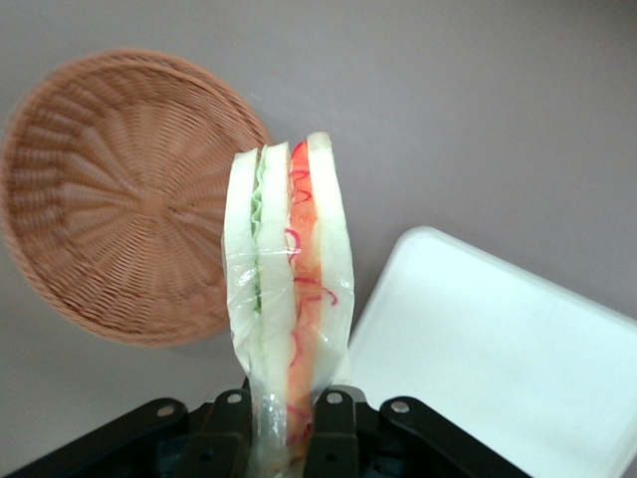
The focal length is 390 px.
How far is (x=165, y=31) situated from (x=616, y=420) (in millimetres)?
690

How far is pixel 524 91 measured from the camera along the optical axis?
1.351ft

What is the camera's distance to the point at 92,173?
16.37 inches

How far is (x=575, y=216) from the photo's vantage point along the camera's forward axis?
433mm

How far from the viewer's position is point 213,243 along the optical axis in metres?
0.427

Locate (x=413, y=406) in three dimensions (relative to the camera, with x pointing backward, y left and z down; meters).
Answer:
(-0.109, -0.026, 0.046)

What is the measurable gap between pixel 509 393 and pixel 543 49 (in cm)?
39.3

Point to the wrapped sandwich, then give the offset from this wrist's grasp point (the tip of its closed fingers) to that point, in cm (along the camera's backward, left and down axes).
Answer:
(287, 299), offset (3.0, 0.0, -3.3)

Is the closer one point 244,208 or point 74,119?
point 244,208

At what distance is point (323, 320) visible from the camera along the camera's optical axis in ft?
0.434

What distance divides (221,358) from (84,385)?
17.5 cm

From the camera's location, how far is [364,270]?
0.445 metres

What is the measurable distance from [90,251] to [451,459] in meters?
0.451

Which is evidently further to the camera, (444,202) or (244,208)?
(444,202)

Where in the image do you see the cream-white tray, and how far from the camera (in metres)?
[498,349], 0.458 metres

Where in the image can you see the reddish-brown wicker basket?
(109,189)

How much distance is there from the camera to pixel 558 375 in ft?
1.519

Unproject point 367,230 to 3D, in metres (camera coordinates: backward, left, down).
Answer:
(-0.438, -0.053, -0.015)

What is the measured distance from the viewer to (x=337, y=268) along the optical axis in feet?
0.454
